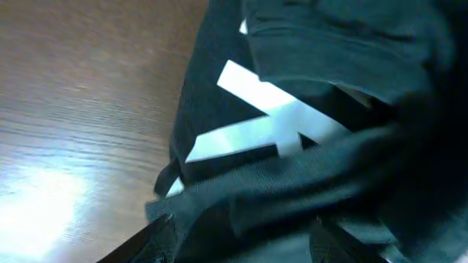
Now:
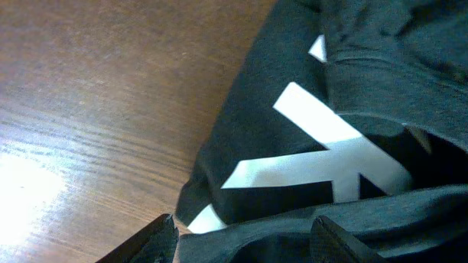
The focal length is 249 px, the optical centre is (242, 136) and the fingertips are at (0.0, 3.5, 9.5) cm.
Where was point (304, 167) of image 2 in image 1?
[250, 133]
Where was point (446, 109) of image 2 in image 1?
[354, 62]
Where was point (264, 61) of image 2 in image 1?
[206, 45]
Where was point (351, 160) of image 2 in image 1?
[289, 122]
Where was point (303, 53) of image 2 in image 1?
[234, 32]
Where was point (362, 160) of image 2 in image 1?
[299, 120]
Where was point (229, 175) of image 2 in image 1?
[190, 150]
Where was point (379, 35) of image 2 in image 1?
[284, 5]
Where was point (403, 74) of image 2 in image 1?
[310, 37]
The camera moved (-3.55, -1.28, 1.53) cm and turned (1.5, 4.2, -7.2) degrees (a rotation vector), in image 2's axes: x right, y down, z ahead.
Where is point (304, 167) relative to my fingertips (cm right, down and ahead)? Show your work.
In image 1: (250, 133)
Lens distortion: small
Without the rotation = (250, 133) rotated by (-1.5, -4.2, 7.2) degrees = (232, 139)
Disparity in x = 232 − 304 = -72 px
Pixels from centre = 232 − 242 = -10 px
Depth = (focal length × move right − pixels from centre × move ahead) ÷ disparity = (249 × (-3.55) − (-10) × 1.53) ÷ (-72) = (-883.95 − (-15.3)) ÷ (-72) = -868.65 ÷ (-72) = 12.1 cm
Right of the camera = (x − centre x) × depth ÷ focal length = (304 − 242) × 12.1 ÷ 249 = 3.0 cm
Down from the camera = (y − centre y) × depth ÷ focal length = (167 − 136) × 12.1 ÷ 249 = 1.5 cm
Offset = (right, down, depth) − fingertips = (3.0, 1.5, 12.1) − (0.0, 3.5, 9.5) = (3.0, -2.0, 2.6) cm
Would closing now pinch that exact spot? no
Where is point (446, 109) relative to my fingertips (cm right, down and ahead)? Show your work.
In image 1: (354, 62)
Lens distortion: small
Without the rotation = (354, 62) rotated by (-1.5, -4.2, 7.2) degrees = (340, 84)
Disparity in x = 340 − 446 = -106 px
Pixels from centre = 340 − 242 = 98 px
Depth = (focal length × move right − pixels from centre × move ahead) ÷ disparity = (249 × (-3.55) − 98 × 1.53) ÷ (-106) = (-883.95 − 149.94) ÷ (-106) = -1033.89 ÷ (-106) = 9.8 cm
Right of the camera = (x − centre x) × depth ÷ focal length = (446 − 242) × 9.8 ÷ 249 = 8.0 cm
Down from the camera = (y − centre y) × depth ÷ focal length = (109 − 136) × 9.8 ÷ 249 = -1.1 cm
Offset = (right, down, depth) − fingertips = (8.0, -1.1, 9.8) − (0.0, 3.5, 9.5) = (8.0, -4.6, 0.3) cm
Would closing now pinch that exact spot? no
